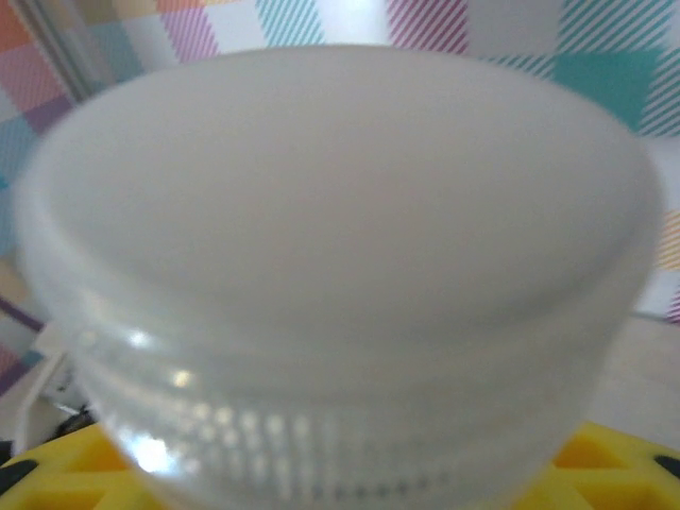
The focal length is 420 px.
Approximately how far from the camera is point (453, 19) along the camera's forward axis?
438mm

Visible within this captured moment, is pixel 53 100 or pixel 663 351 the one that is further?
pixel 53 100

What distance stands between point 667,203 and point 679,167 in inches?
1.77

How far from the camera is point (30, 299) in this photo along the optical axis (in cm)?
75.4

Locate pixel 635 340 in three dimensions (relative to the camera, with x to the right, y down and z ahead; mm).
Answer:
(389, 109, 535)

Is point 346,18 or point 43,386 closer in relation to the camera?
point 43,386

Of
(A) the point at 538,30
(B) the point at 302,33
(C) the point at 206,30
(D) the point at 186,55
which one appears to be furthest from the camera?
(D) the point at 186,55

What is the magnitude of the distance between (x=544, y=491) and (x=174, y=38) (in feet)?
2.359

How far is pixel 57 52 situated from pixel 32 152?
178mm

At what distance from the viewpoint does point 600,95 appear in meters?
0.422

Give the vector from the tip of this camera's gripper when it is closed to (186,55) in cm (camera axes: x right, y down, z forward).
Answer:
(-22.7, -34.0, 53.6)

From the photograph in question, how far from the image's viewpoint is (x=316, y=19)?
504 millimetres

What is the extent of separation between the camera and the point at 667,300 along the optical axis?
53.6 cm

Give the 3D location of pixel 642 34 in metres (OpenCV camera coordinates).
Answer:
(0.280, -0.202, 0.378)

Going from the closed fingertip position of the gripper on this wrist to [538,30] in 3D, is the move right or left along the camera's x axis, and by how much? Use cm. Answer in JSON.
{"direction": "right", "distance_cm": 20.0}

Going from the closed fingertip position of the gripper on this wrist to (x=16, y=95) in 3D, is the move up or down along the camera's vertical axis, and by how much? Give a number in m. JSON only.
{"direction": "up", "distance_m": 0.302}

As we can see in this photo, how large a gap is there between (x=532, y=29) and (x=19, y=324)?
0.905 meters

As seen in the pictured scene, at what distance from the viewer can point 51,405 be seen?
0.234m

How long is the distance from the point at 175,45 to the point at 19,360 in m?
0.624

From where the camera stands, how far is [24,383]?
691mm

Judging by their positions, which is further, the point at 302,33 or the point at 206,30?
the point at 206,30

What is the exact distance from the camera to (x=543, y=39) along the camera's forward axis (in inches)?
16.27

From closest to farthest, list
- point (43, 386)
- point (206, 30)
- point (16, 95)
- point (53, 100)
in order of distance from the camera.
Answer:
point (43, 386), point (206, 30), point (16, 95), point (53, 100)

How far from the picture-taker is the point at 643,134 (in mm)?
429

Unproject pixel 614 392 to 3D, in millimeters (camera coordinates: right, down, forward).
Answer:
(332, 161, 490)

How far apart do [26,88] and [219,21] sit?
1.260ft

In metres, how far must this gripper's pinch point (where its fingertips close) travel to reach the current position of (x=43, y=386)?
0.218
